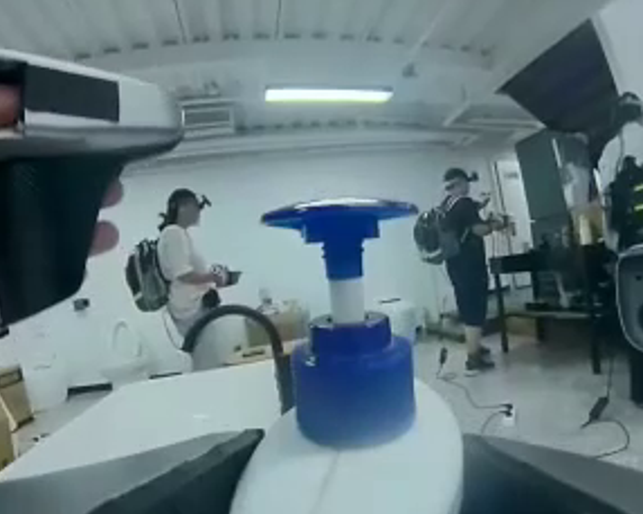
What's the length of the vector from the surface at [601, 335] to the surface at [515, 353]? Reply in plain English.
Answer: Straight-line distance, the surface at [601, 335] to the surface at [515, 353]: 0.74 metres.
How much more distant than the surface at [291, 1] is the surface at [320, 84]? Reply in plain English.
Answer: The difference in camera distance, the surface at [320, 84] minus the surface at [291, 1], is 1.06 metres.
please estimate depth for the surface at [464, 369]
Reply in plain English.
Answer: As far as I can tell, the surface at [464, 369] is 2.48 metres from the camera.
